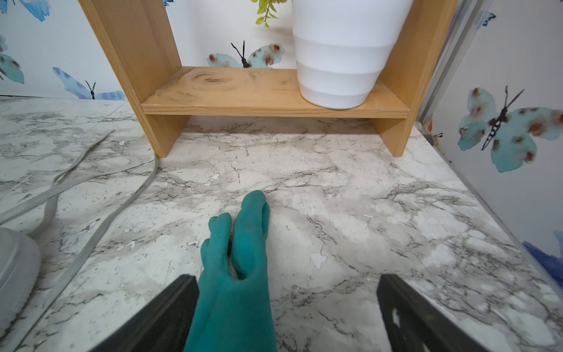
Question: What left/right and up/down correction puts the teal glove at column 231, row 323 dead ahead of the jaws? Reply in plain English.
Answer: In the wrist camera view, aligning the jaws with the teal glove at column 231, row 323 takes a move of 1.3 inches left and 1.6 inches down.

Question: How far must I push the gripper forward so the fingertips line up with the teal glove at column 231, row 323? Reply in plain English.
Answer: Moving straight along its axis, the tool tip reaches the level of the teal glove at column 231, row 323 after 0.3 inches.

